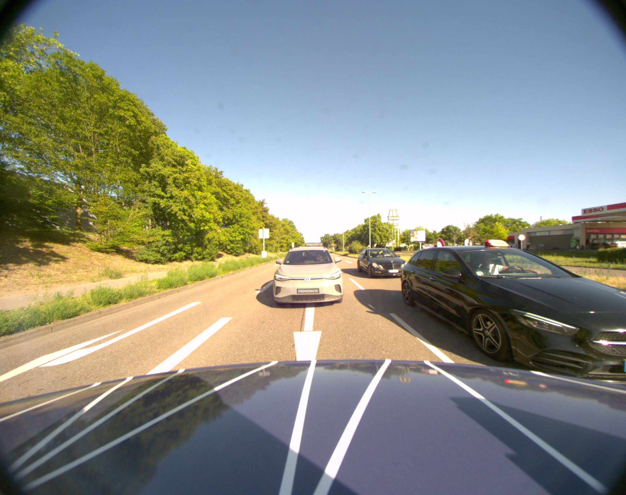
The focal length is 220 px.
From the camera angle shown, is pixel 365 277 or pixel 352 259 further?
pixel 352 259

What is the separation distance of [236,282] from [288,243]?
213 feet

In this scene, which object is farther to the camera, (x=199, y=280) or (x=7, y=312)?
(x=199, y=280)

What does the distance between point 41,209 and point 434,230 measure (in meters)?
72.3

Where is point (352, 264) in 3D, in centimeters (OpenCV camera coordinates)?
(360, 138, 2070)

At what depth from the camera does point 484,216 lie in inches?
2576

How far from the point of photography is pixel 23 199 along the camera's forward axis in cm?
976

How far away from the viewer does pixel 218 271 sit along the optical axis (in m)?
14.4

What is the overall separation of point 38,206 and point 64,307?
785cm

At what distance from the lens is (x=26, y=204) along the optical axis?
31.2 feet

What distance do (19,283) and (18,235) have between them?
546 cm

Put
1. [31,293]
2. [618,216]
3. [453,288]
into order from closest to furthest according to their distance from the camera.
[453,288] → [31,293] → [618,216]

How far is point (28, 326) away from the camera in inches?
169

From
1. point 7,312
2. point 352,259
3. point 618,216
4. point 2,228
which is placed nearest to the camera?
point 7,312

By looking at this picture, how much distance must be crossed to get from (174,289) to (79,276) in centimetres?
529

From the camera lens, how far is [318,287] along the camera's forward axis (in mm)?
5366

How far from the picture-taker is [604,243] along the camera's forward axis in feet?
113

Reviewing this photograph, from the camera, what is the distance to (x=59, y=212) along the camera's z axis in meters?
12.0

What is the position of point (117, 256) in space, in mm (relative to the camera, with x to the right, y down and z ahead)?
(-12203, 390, 13618)

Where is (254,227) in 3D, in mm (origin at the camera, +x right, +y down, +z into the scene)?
(-8619, -3310, 31819)

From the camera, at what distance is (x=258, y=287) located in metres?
9.94

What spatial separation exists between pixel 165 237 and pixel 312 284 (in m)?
13.7

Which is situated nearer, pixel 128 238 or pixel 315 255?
pixel 315 255
